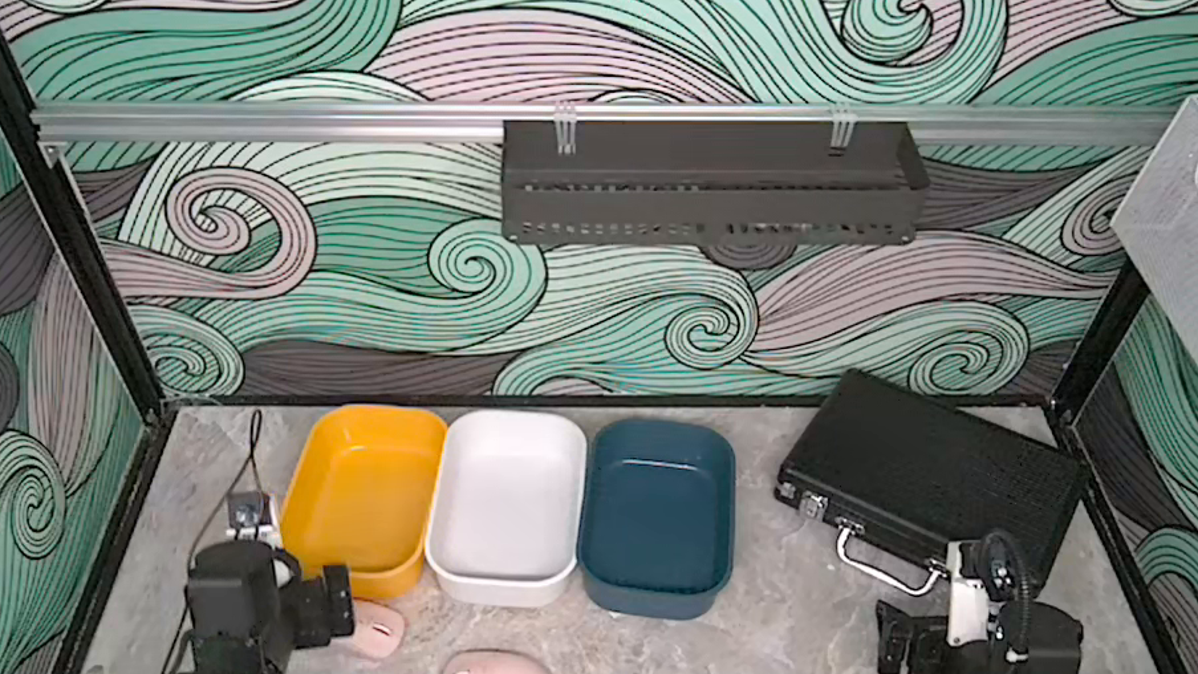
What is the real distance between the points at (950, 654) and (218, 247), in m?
0.890
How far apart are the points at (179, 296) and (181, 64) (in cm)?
29.7
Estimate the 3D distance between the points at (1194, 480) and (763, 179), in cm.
57.1
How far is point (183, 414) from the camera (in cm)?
123.3
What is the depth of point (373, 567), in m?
1.007
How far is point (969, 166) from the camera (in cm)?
103.2
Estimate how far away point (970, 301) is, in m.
1.181
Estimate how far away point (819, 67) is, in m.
0.947
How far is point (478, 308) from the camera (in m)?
1.179
